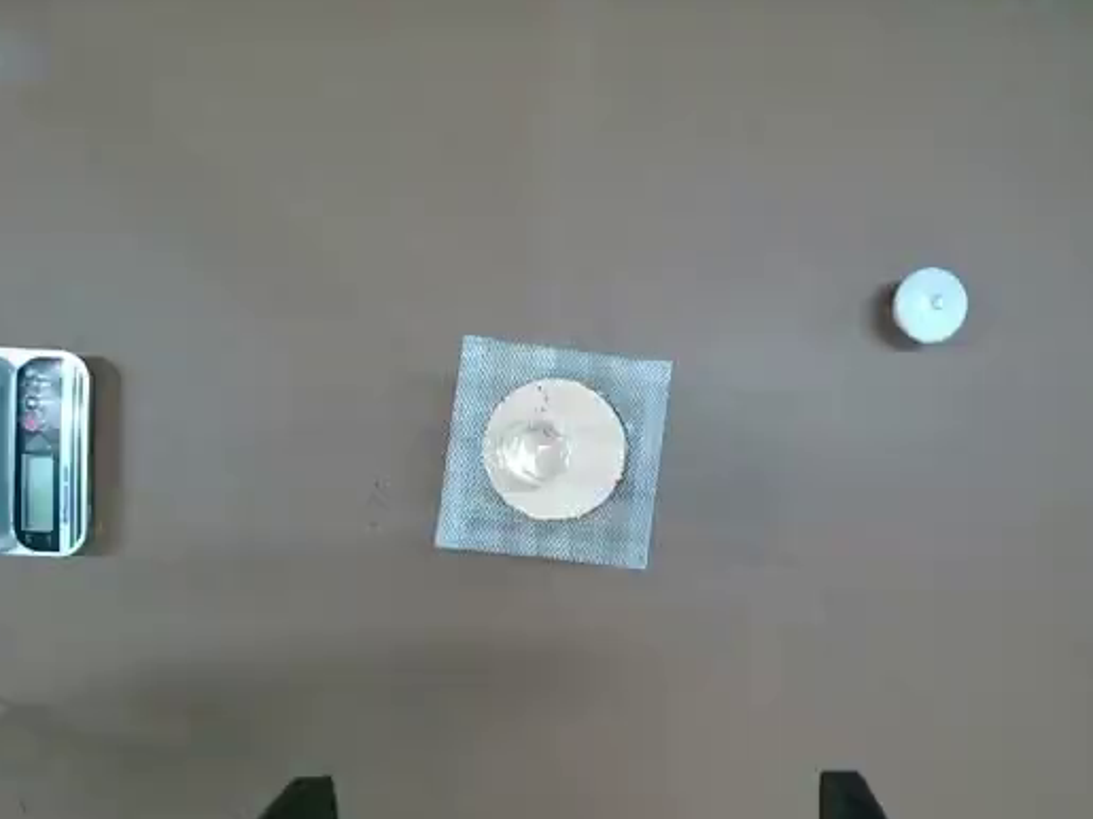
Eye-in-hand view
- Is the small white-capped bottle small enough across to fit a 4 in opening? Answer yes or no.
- yes
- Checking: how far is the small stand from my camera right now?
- It's 18.9 in away.
